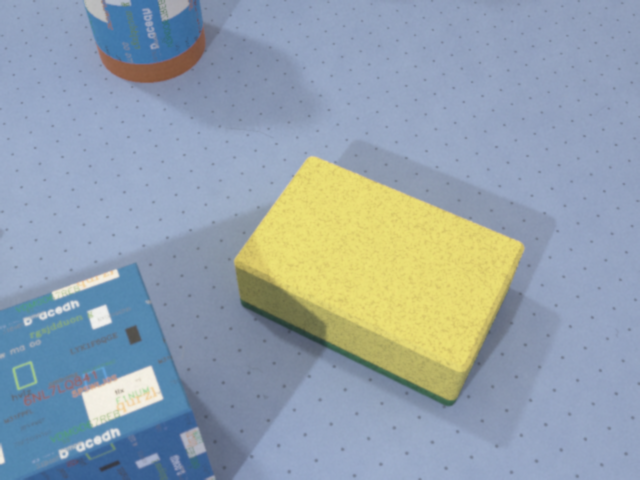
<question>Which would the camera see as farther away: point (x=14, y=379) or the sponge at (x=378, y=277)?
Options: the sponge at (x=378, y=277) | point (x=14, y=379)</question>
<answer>the sponge at (x=378, y=277)</answer>
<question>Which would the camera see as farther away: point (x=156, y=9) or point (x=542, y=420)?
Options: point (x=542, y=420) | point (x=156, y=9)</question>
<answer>point (x=156, y=9)</answer>
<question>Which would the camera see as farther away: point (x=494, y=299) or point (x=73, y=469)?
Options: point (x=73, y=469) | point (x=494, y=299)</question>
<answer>point (x=494, y=299)</answer>
